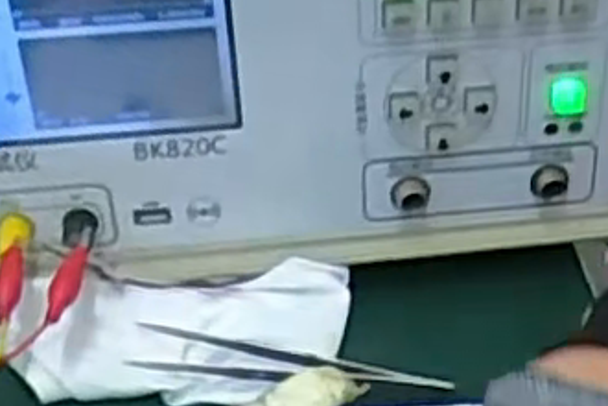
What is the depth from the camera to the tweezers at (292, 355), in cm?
43.1
